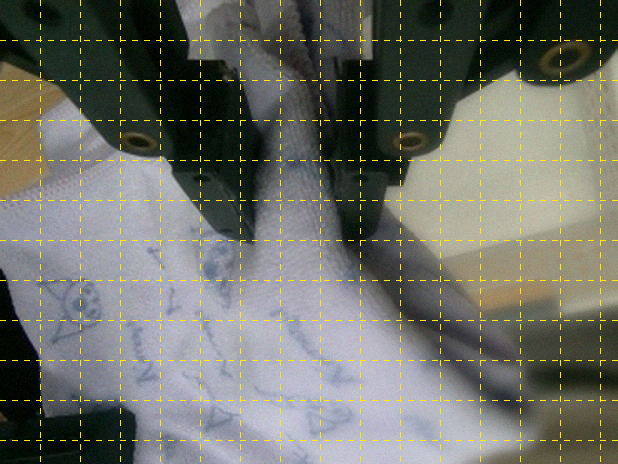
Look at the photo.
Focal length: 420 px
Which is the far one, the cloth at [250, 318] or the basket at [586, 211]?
the basket

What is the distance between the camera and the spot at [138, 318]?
0.166 meters

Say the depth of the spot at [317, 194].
0.088 meters

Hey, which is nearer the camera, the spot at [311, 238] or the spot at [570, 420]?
the spot at [311, 238]

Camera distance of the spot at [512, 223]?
0.380 meters

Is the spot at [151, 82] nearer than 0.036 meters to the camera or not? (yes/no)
no

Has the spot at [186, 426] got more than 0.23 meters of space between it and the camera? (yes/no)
no

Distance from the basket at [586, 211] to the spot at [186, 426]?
0.363 meters

